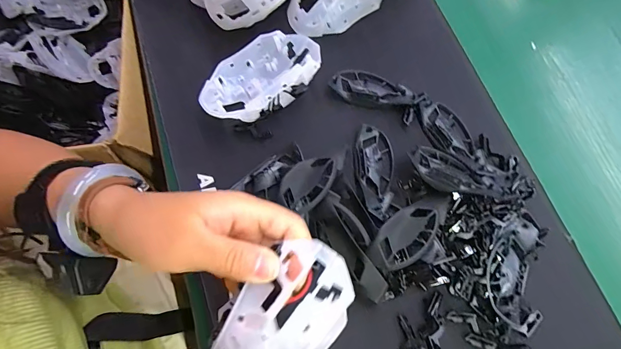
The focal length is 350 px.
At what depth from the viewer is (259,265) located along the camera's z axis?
191mm

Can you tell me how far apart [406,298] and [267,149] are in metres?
0.181

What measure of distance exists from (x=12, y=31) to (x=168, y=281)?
18.79 inches

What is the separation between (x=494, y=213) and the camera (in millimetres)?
287

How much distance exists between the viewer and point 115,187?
22.9 cm

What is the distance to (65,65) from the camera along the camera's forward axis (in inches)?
21.68

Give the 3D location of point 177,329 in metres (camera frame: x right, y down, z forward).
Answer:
(-0.142, 0.166, 0.371)

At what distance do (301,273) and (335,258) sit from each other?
0.071 ft

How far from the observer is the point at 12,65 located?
523 mm

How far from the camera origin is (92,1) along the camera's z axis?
1.815 feet

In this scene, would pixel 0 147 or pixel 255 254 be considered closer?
pixel 255 254

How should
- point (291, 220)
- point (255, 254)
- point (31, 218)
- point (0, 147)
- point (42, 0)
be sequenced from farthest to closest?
point (42, 0), point (0, 147), point (31, 218), point (291, 220), point (255, 254)

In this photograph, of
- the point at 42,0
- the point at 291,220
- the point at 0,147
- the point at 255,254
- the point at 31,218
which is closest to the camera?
the point at 255,254

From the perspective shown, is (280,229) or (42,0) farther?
(42,0)

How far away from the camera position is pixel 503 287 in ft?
0.866

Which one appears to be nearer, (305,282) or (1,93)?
(305,282)

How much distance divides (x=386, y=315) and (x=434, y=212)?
90 millimetres

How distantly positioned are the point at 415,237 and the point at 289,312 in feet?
0.411

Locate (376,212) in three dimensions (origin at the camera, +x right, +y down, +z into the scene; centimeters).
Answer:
(5.4, 3.2, 28.6)

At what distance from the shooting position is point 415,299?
0.278 m

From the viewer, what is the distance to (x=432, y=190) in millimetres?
293

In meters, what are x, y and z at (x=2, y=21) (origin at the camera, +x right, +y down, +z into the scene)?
(-0.477, -0.237, 0.535)

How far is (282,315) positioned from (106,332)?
0.208 m
